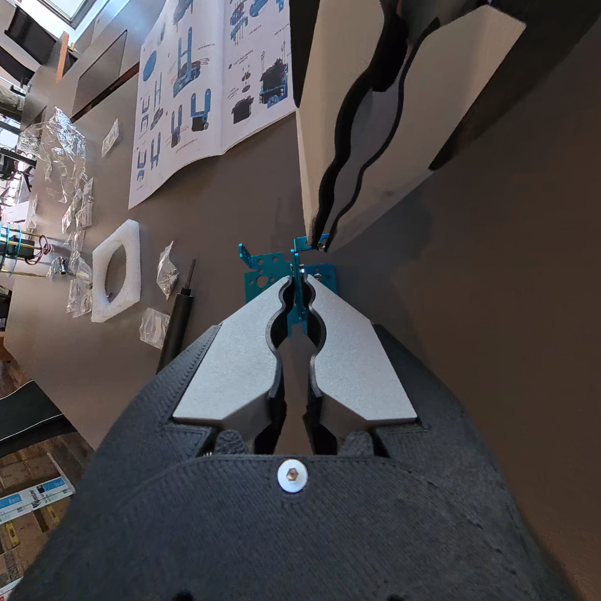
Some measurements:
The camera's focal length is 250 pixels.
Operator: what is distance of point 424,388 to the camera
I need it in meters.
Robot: approximately 0.072 meters
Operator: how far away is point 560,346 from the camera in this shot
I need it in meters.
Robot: approximately 0.115 meters
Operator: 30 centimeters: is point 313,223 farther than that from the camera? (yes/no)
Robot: no
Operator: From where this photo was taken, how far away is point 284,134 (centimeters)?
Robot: approximately 22.2 centimeters
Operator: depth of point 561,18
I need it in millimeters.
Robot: approximately 68 millimeters
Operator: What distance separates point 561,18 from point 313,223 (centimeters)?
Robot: approximately 9.7 centimeters
